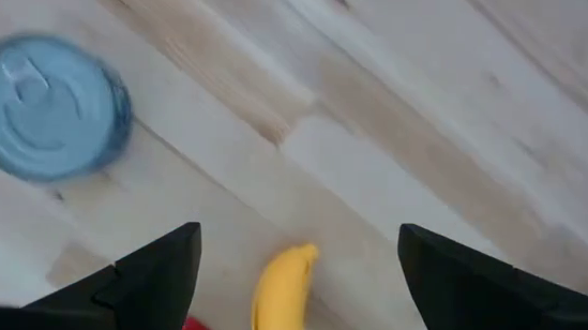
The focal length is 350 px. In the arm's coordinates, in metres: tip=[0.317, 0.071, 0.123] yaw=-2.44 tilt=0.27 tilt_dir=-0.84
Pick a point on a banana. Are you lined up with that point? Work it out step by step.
Banana: pixel (281, 297)
Going straight down, the gripper lands at: (284, 185)
Gap right in the picture ≈ -0.003 m
Gap up in the picture ≈ -0.070 m
Picture right, in the arm's axes = (cos(yaw), sin(yaw)) = (cos(-2.44), sin(-2.44)) = (-0.764, -0.645)
Picture up, in the arm's axes = (-sin(yaw), cos(yaw)) = (0.645, -0.764)
Move = gap right · picture right + gap up · picture up = -0.003 · (-0.764, -0.645) + (-0.070) · (0.645, -0.764) = (-0.043, 0.055) m
New position = tip + move = (0.317, 0.071) + (-0.043, 0.055) = (0.274, 0.126) m
Length of the move = √((-0.043)² + 0.055²) = 0.070 m
Lined up (within 0.02 m)? 0.070 ≥ 0.02, so no
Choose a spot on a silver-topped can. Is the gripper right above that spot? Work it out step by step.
Silver-topped can: pixel (47, 100)
Going straight down, the gripper lands at: (284, 185)
Gap right in the picture ≈ -0.143 m
Gap up in the picture ≈ 0.055 m
Picture right, in the arm's axes = (cos(yaw), sin(yaw)) = (cos(-2.44), sin(-2.44)) = (-0.764, -0.645)
Picture up, in the arm's axes = (-sin(yaw), cos(yaw)) = (0.645, -0.764)
Move = gap right · picture right + gap up · picture up = -0.143 · (-0.764, -0.645) + 0.055 · (0.645, -0.764) = (0.145, 0.050) m
New position = tip + move = (0.317, 0.071) + (0.145, 0.050) = (0.462, 0.121) m
Length of the move = √(0.145² + 0.050²) = 0.153 m
Lined up (within 0.02 m)? 0.153 ≥ 0.02, so no
